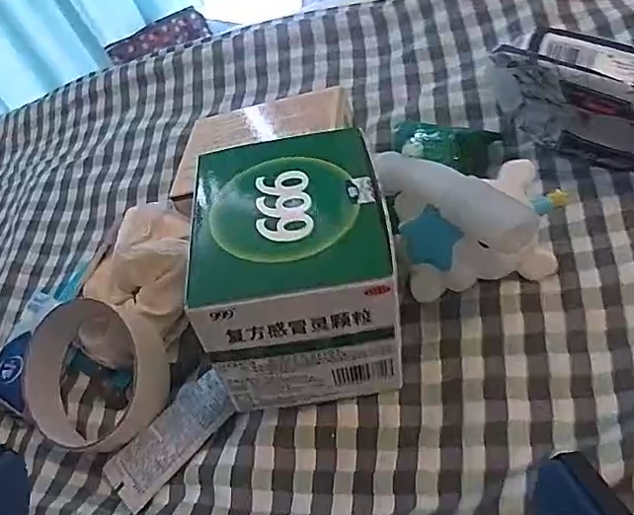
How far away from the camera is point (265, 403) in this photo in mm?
263

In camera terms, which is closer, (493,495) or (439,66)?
(493,495)

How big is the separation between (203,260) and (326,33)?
0.27m

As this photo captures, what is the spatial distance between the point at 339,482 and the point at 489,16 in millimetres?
305

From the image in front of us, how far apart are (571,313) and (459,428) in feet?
0.23

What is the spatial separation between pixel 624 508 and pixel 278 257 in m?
0.16

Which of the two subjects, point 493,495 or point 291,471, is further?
point 291,471

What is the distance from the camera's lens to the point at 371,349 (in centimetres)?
23.5

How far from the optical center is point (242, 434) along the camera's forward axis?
0.907 ft

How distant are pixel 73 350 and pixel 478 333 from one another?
0.23m

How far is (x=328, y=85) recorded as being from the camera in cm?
40.8

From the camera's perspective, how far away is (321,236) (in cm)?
22.4

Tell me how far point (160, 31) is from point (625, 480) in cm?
178.3

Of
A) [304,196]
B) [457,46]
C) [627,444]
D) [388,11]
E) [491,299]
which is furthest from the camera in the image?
[388,11]

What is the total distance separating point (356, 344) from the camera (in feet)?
0.76

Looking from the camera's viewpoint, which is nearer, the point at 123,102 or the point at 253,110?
the point at 253,110

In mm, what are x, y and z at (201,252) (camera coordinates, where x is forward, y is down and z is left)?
(226, -2, 43)

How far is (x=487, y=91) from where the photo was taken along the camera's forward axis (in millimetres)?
348

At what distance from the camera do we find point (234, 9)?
1.98m

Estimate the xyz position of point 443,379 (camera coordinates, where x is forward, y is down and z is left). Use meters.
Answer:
(0.256, 0.052, -0.055)

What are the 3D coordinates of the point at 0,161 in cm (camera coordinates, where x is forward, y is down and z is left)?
(54.2, -9.8, 31.3)

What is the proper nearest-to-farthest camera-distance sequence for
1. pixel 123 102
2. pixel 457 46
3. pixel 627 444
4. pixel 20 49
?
pixel 627 444
pixel 457 46
pixel 123 102
pixel 20 49

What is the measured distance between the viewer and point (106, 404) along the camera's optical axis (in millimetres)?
320
